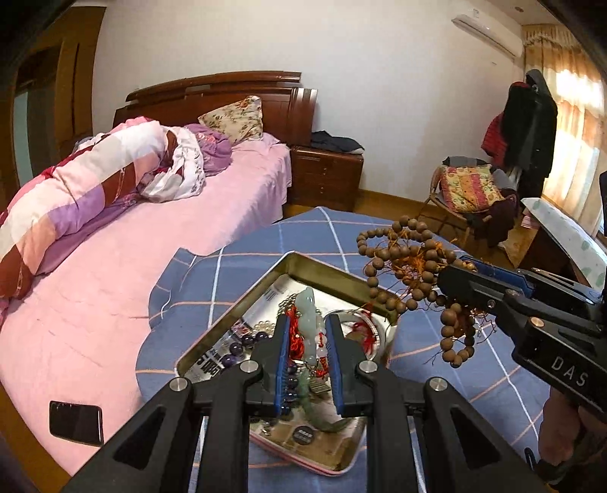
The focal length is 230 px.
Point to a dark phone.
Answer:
(76, 423)

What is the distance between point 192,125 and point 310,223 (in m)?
1.12

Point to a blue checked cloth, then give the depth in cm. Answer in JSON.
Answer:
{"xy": [243, 266], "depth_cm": 30.6}

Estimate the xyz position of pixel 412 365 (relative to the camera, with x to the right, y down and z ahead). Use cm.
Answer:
(11.9, 11.7, 22.5)

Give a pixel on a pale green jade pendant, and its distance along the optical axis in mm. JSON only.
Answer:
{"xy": [309, 326], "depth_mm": 117}

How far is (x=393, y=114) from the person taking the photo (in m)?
1.60

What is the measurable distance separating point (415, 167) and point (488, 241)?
1111 mm

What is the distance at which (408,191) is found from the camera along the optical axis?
203.4cm

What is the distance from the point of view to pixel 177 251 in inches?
19.78

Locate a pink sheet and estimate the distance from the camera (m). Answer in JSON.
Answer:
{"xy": [114, 273], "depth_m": 0.440}

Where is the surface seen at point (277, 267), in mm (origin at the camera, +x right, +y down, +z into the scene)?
(-32, 6, 266)

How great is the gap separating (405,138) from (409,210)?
2.232 ft

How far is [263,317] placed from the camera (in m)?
0.25

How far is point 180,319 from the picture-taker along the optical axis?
0.746 ft

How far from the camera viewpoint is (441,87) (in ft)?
4.43

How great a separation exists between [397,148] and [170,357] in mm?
2168

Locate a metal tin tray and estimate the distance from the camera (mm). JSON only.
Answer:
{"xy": [323, 267], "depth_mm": 277}

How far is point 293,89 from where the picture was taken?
55.89 inches

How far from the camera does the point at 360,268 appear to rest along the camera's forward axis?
34.0 centimetres

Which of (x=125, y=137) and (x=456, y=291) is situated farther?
(x=125, y=137)

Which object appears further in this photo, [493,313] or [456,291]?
[456,291]

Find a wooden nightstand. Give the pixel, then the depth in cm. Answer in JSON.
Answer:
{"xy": [326, 178], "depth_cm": 163.6}

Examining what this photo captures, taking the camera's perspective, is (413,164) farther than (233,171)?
Yes
